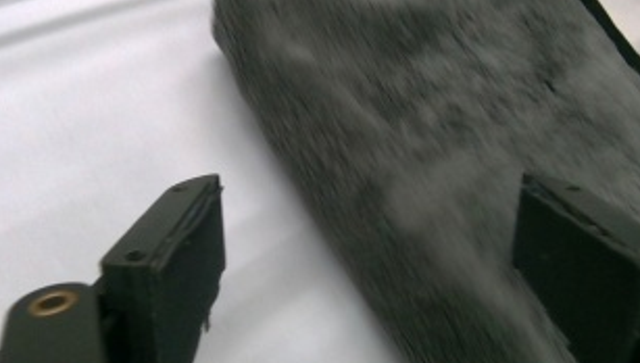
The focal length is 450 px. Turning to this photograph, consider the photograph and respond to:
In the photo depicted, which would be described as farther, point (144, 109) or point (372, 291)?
point (144, 109)

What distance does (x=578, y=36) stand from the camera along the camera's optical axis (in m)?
0.184

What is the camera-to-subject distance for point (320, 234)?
151mm

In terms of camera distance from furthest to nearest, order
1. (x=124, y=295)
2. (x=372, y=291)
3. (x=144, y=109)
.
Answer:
(x=144, y=109)
(x=372, y=291)
(x=124, y=295)

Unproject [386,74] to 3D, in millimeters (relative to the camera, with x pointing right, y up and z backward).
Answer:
(24, 39, -162)

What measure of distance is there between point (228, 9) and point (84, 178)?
2.94 inches

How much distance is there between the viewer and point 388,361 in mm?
137

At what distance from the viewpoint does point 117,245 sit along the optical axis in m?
0.071

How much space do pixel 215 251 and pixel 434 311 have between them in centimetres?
7.1

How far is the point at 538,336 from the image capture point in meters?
0.114

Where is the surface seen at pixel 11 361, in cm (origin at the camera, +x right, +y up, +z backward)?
(-3.6, -2.1, -5.3)

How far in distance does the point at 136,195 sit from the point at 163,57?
0.057 metres

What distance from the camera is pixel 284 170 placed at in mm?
159

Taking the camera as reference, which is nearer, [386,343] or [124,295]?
[124,295]

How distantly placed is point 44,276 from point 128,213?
2.8 cm

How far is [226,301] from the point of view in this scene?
0.448ft

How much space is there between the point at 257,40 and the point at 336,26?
0.097ft

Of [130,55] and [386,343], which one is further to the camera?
[130,55]

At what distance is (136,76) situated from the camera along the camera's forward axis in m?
0.165

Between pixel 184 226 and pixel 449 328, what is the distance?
0.281 feet

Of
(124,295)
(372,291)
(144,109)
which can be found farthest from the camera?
(144,109)

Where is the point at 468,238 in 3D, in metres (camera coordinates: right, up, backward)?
(0.045, -0.017, -0.136)

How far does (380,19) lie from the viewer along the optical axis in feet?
0.545
